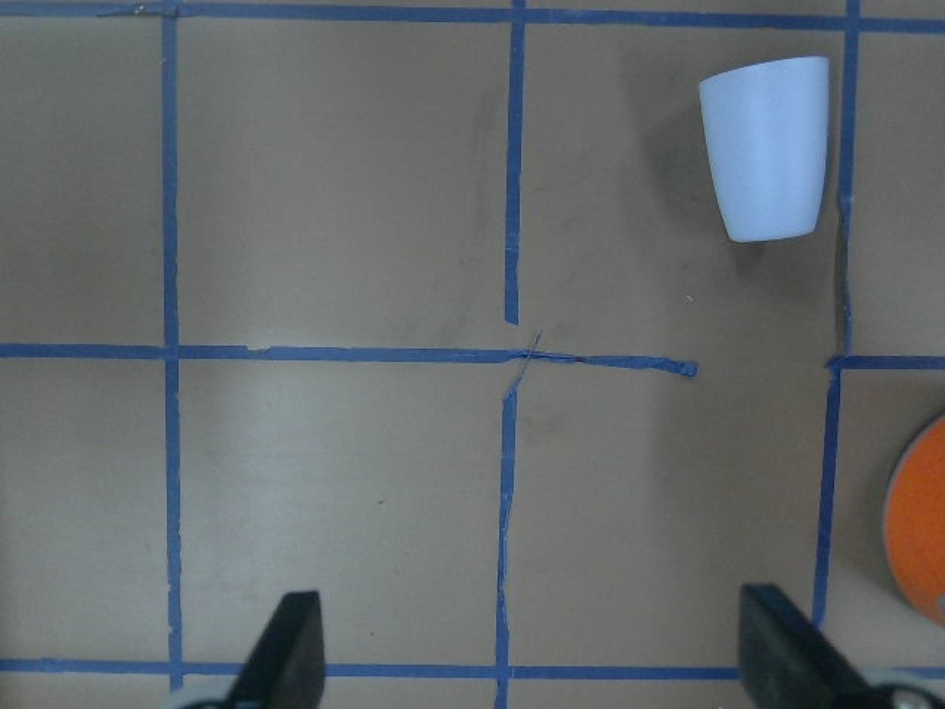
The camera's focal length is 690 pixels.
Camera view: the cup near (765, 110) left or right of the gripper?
right
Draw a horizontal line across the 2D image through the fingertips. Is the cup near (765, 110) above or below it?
above
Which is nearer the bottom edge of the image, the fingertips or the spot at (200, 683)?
the spot at (200, 683)
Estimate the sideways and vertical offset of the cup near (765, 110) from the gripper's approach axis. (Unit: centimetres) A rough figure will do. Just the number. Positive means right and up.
16, 18
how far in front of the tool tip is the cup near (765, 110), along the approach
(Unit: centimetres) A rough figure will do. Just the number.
28
